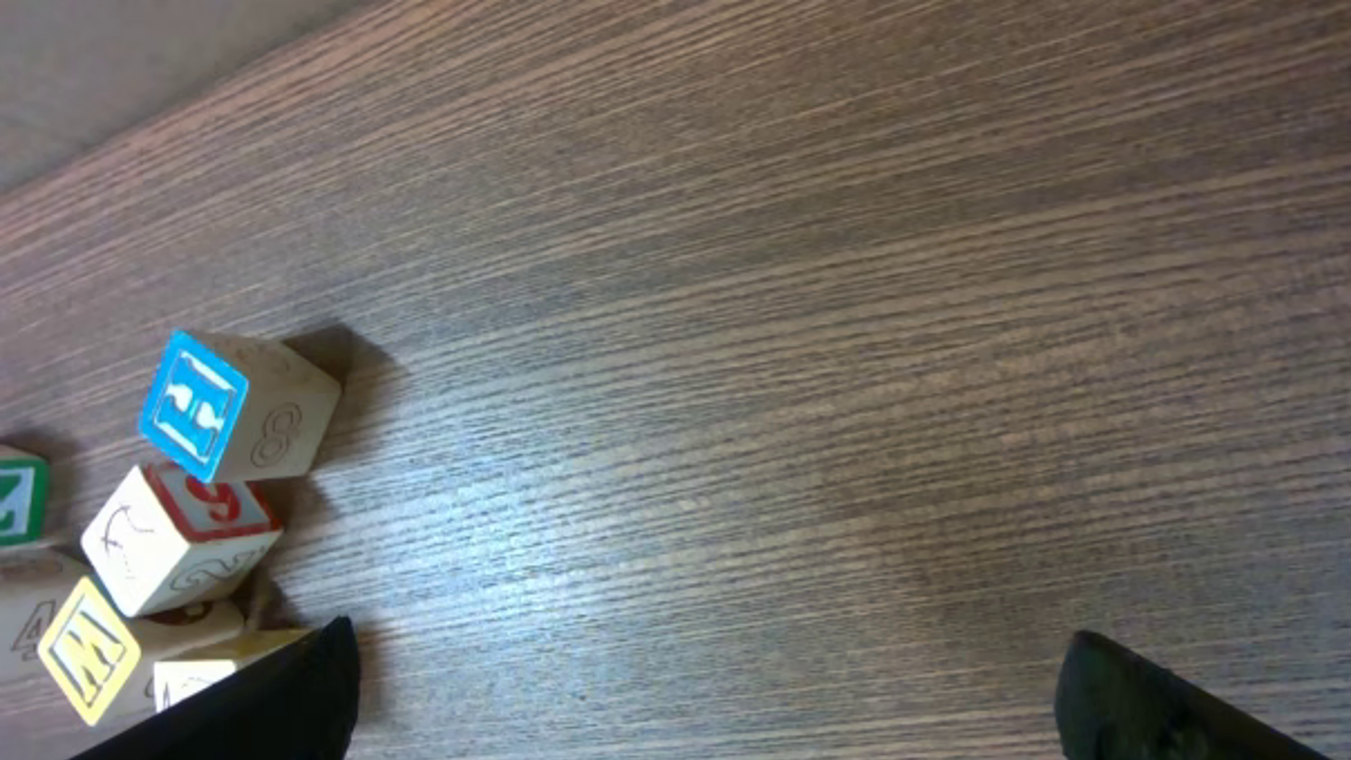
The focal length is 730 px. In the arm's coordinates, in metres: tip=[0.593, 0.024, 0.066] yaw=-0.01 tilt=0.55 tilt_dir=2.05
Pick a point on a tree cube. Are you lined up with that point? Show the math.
Tree cube: pixel (240, 403)
Spot straight below the gripper: (797, 569)
Offset right in the picture: about -0.133 m
Offset up in the picture: about 0.038 m
Picture right, in the arm's axes = (cos(yaw), sin(yaw)) = (cos(-0.01), sin(-0.01)) = (1.000, -0.010)
Picture up, in the arm's axes = (-sin(yaw), cos(yaw)) = (0.010, 1.000)
Move = offset right * picture right + offset up * picture up = -0.133 * (1.000, -0.010) + 0.038 * (0.010, 1.000) = (-0.133, 0.039) m
Goal = tip + move = (0.593, 0.024) + (-0.133, 0.039) = (0.460, 0.063) m
Distance to move = sqrt((-0.133)^2 + 0.039^2) = 0.139 m
Lined up (within 0.02 m)? 0.139 >= 0.02, so no
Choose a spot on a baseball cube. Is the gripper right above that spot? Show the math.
Baseball cube: pixel (41, 573)
Spot straight below the gripper: (797, 569)
Offset right in the picture: about -0.235 m
Offset up in the picture: about -0.013 m
Picture right, in the arm's axes = (cos(yaw), sin(yaw)) = (cos(-0.01), sin(-0.01)) = (1.000, -0.010)
Picture up, in the arm's axes = (-sin(yaw), cos(yaw)) = (0.010, 1.000)
Move = offset right * picture right + offset up * picture up = -0.235 * (1.000, -0.010) + (-0.013) * (0.010, 1.000) = (-0.235, -0.011) m
Goal = tip + move = (0.593, 0.024) + (-0.235, -0.011) = (0.358, 0.013) m
Distance to move = sqrt((-0.235)^2 + (-0.011)^2) = 0.235 m
Lined up (within 0.02 m)? 0.235 >= 0.02, so no
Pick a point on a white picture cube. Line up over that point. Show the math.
White picture cube: pixel (195, 660)
Spot straight below the gripper: (797, 569)
Offset right in the picture: about -0.147 m
Offset up in the picture: about -0.026 m
Picture right, in the arm's axes = (cos(yaw), sin(yaw)) = (cos(-0.01), sin(-0.01)) = (1.000, -0.010)
Picture up, in the arm's axes = (-sin(yaw), cos(yaw)) = (0.010, 1.000)
Move = offset right * picture right + offset up * picture up = -0.147 * (1.000, -0.010) + (-0.026) * (0.010, 1.000) = (-0.147, -0.025) m
Goal = tip + move = (0.593, 0.024) + (-0.147, -0.025) = (0.446, -0.001) m
Distance to move = sqrt((-0.147)^2 + (-0.025)^2) = 0.149 m
Lined up to begin with (within 0.02 m)? 0.149 >= 0.02, so no
